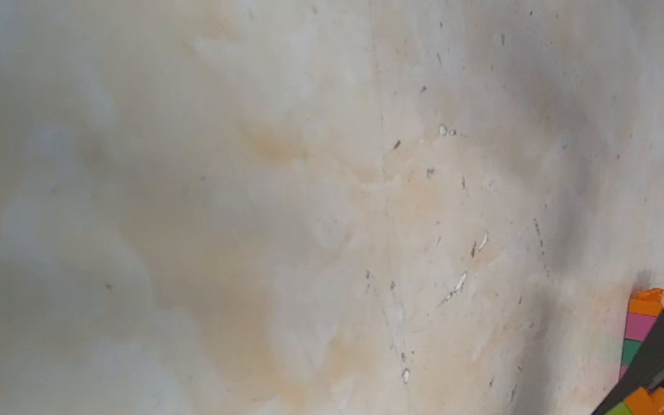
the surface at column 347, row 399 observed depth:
151 millimeters
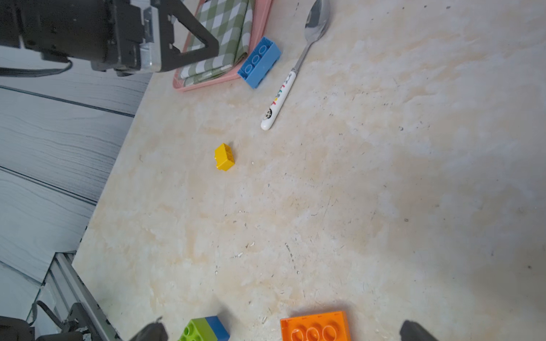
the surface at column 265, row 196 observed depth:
301 millimeters
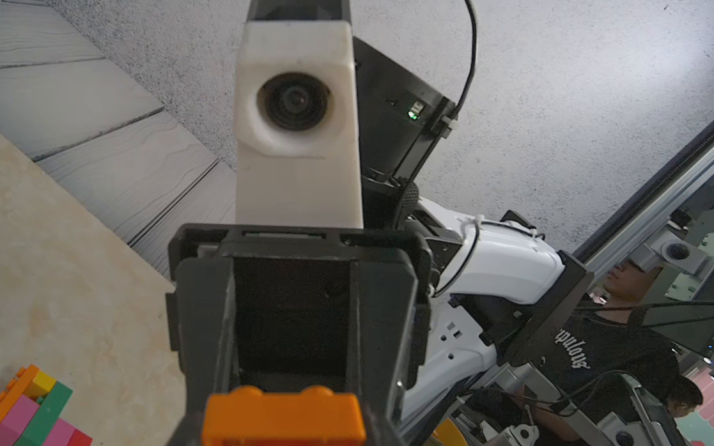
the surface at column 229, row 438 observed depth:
76 millimeters
